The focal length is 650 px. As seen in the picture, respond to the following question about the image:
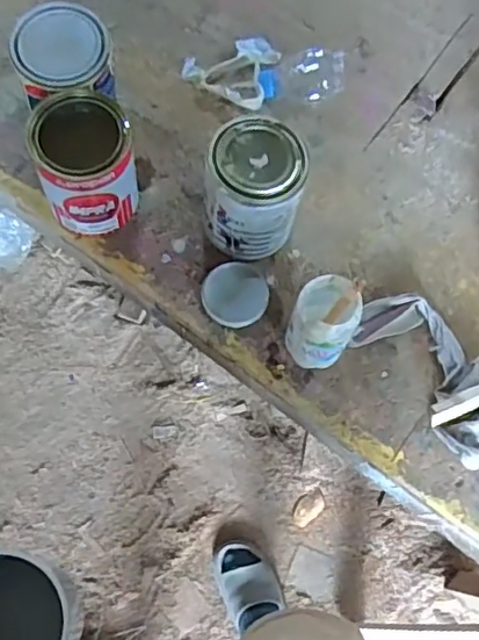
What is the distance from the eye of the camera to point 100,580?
1417mm

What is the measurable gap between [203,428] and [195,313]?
2.653 feet

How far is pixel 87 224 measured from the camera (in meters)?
0.76

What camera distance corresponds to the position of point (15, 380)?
1569mm

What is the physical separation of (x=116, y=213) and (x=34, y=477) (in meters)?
0.95

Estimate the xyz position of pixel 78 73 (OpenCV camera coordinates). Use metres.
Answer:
(-0.173, -0.261, 0.717)

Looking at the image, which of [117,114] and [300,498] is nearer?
[117,114]

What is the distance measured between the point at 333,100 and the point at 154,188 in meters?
0.27

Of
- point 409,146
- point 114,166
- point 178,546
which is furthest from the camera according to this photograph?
point 178,546

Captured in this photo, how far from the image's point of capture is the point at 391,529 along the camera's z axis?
1.43 m

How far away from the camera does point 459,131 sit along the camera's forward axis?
0.89m

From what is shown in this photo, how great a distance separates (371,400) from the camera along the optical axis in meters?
0.75

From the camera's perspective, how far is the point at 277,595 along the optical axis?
4.605 ft

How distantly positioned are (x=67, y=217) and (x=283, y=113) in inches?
12.58

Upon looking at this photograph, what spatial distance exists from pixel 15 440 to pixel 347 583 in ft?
2.79

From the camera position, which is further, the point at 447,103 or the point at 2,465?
the point at 2,465

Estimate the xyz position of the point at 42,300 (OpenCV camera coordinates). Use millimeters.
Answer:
(-489, -47, 1606)

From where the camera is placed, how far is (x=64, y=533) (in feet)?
4.75

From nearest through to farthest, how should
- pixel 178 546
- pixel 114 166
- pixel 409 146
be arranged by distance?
pixel 114 166 → pixel 409 146 → pixel 178 546

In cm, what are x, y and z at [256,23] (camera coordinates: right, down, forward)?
(2.3, -39.7, 92.2)

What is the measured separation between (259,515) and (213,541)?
12.2cm

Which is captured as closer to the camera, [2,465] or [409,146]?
[409,146]

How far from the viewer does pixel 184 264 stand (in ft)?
2.59
